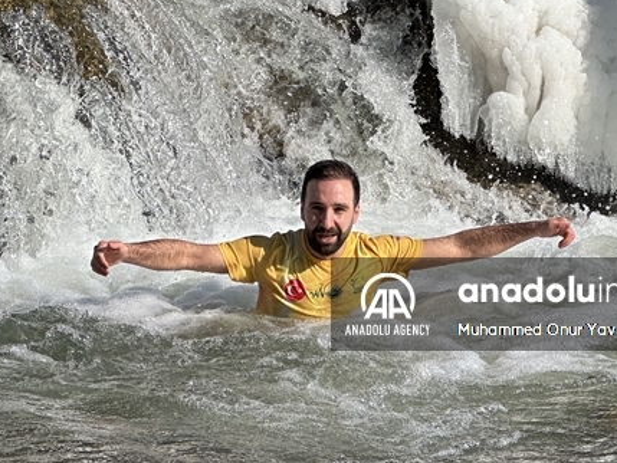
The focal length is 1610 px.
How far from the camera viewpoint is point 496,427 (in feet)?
14.7

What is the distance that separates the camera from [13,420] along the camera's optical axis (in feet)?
14.7

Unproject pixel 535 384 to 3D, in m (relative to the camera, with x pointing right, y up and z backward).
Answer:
(0.68, -0.46, -4.93)

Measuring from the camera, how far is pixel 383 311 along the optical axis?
17.5 ft

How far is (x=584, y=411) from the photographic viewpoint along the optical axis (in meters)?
4.66

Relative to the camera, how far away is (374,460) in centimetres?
417

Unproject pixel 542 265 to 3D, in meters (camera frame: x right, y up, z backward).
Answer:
(0.94, -0.13, -6.53)

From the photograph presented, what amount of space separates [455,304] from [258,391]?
1.11 metres

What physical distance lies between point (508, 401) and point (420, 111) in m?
3.19

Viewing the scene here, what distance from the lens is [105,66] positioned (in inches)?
281

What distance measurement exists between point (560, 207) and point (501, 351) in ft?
7.74

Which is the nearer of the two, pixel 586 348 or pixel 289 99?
pixel 586 348

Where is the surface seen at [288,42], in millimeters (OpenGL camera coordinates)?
(-98, 927, -7870)

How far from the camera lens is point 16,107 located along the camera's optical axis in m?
6.86

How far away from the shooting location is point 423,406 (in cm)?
467

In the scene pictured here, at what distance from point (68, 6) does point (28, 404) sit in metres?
2.98

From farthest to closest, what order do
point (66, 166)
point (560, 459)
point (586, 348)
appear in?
point (66, 166), point (586, 348), point (560, 459)

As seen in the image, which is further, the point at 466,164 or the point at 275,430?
the point at 466,164

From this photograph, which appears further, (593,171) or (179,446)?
(593,171)

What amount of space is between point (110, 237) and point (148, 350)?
5.06ft

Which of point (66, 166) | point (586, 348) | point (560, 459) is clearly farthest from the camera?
point (66, 166)

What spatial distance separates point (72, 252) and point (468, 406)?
233 cm

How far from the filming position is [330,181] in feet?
16.5
